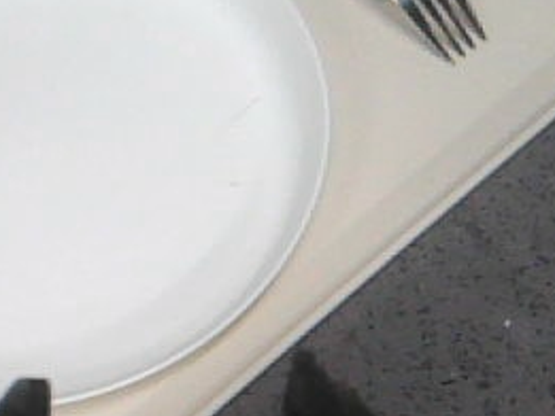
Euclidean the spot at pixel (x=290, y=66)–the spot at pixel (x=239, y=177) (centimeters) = 4
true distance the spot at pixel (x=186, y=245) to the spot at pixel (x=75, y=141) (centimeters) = 5
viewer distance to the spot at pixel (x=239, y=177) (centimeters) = 32
